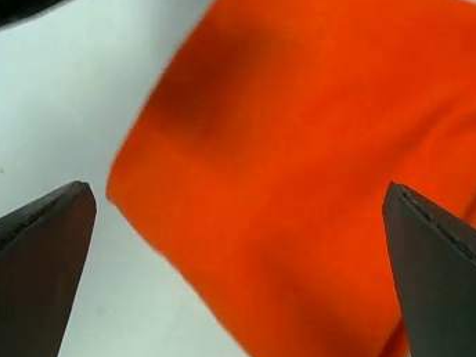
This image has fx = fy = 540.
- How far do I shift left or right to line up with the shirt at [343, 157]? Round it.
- Right: 2 inches
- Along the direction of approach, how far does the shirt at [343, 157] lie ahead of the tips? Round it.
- 3 inches
